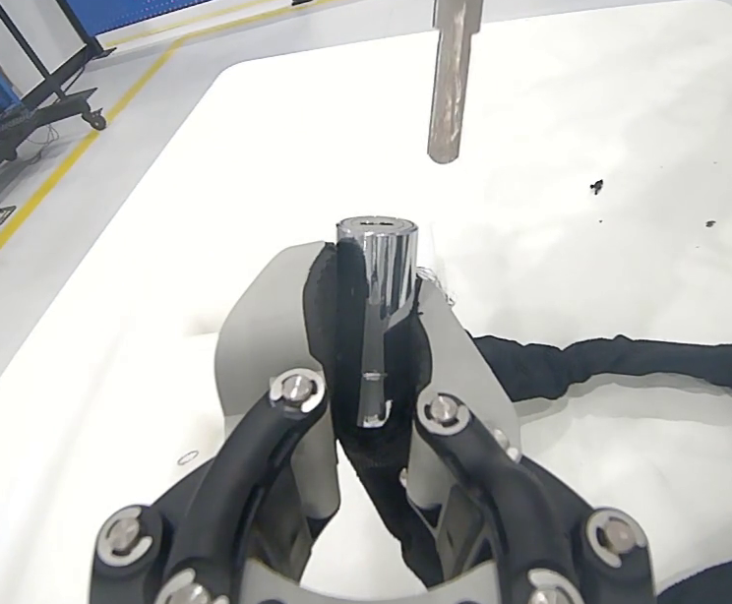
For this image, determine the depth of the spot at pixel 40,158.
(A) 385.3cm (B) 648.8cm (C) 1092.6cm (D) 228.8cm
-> (D) 228.8cm
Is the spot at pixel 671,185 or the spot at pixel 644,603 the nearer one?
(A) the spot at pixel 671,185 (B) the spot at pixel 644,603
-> (B) the spot at pixel 644,603
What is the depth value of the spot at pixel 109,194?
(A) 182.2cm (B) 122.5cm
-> (A) 182.2cm
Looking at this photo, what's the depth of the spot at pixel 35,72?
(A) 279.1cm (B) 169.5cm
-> (A) 279.1cm
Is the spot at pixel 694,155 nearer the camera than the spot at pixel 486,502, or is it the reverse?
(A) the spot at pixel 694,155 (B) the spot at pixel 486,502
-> (B) the spot at pixel 486,502
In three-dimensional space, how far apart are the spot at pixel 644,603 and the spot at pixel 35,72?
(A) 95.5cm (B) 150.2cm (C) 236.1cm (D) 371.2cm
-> (D) 371.2cm
